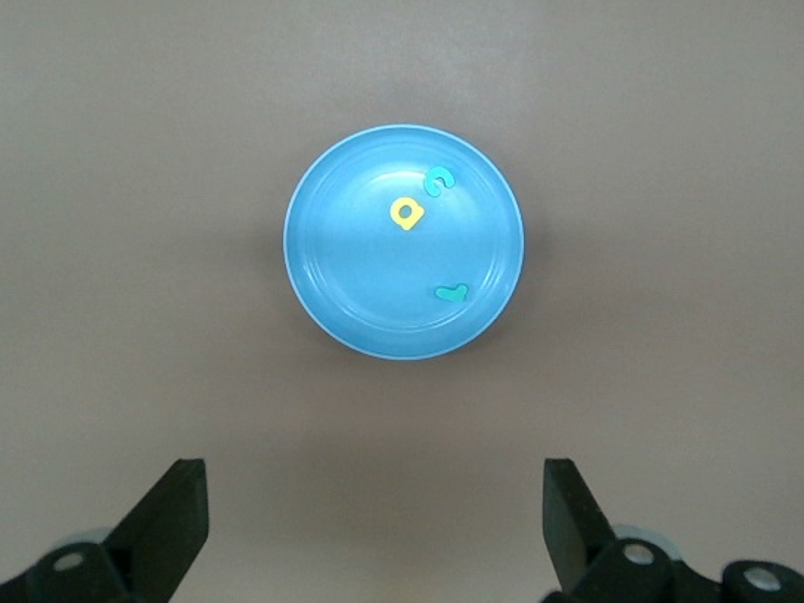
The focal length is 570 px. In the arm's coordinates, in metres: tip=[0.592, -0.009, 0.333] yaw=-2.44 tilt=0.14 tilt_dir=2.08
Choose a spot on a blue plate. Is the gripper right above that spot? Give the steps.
Blue plate: at (403, 226)
Where the gripper would land: (411, 240)
Offset right in the image ≈ -0.007 m
Offset up in the image ≈ 0.012 m
Image right, in the arm's axes = (cos(yaw), sin(yaw)) = (cos(-2.44), sin(-2.44)) = (-0.764, -0.645)
Image up, in the arm's axes = (-sin(yaw), cos(yaw)) = (0.645, -0.764)
Move = offset right × image right + offset up × image up = -0.007 × (-0.764, -0.645) + 0.012 × (0.645, -0.764) = (0.013, -0.005) m
Target = tip + move = (0.592, -0.009) + (0.013, -0.005) = (0.605, -0.014) m
Length of the move = √(0.013² + (-0.005)²) = 0.014 m
Lined up (within 0.02 m)? 0.014 < 0.02, so yes
